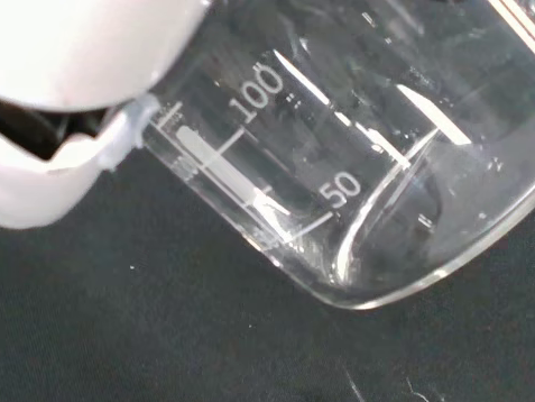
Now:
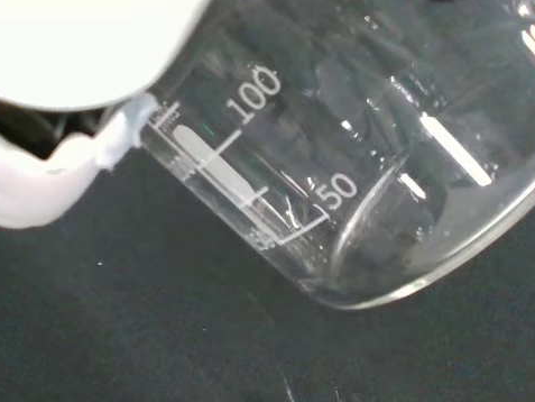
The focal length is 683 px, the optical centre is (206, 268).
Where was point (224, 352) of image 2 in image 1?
[275, 347]
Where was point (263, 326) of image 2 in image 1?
[315, 317]
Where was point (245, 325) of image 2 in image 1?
[295, 317]
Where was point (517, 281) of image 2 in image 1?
out of view
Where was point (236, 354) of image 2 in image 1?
[288, 349]
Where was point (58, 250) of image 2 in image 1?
[87, 256]
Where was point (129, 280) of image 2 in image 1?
[164, 280]
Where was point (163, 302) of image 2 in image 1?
[202, 300]
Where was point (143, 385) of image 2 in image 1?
[189, 389]
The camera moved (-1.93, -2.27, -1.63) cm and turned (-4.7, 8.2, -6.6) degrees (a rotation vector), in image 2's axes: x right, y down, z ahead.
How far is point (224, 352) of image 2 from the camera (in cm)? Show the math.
In image 1: (275, 347)
Lens distortion: small
With the camera's turn undone = (275, 347) rotated by (4.7, -8.2, 6.6) degrees = (171, 292)
Shift in y = 292 - 352 = -60 px
Pixels from centre = 292 - 268 = 24 px
Depth = (focal length · move down - pixels from centre · move ahead) / shift = (683 · (-2.27) - 24 · (-1.63)) / (-60) = (-1550.41 - (-39.12)) / (-60) = -1511.29 / (-60) = 25.2 cm
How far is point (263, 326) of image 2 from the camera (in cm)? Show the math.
In image 1: (315, 317)
Lens distortion: small
With the camera's turn undone = (315, 317) rotated by (4.7, -8.2, 6.6) degrees = (213, 267)
Shift in y = 267 - 326 = -59 px
Pixels from centre = 267 - 268 = -1 px
Depth = (focal length · move down - pixels from centre · move ahead) / shift = (683 · (-2.27) - (-1) · (-1.63)) / (-59) = (-1550.41 - 1.63) / (-59) = -1552.04 / (-59) = 26.3 cm
